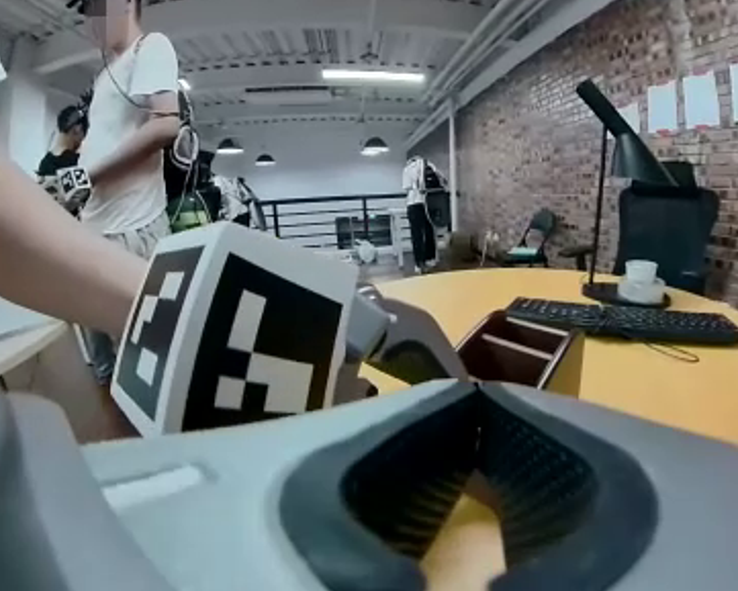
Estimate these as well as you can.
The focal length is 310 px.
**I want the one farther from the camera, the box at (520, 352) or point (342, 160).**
Point (342, 160).

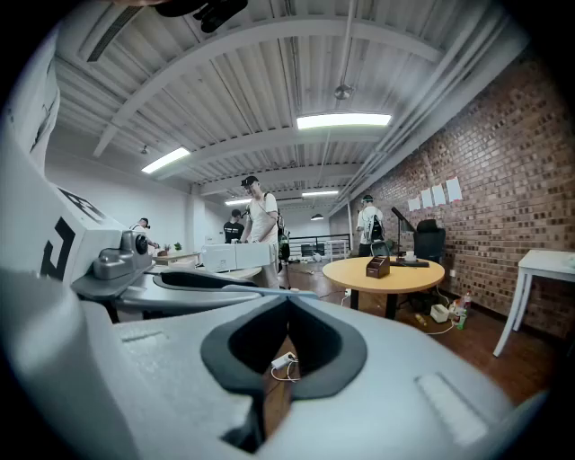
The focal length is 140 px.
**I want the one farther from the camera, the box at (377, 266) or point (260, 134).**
Point (260, 134).

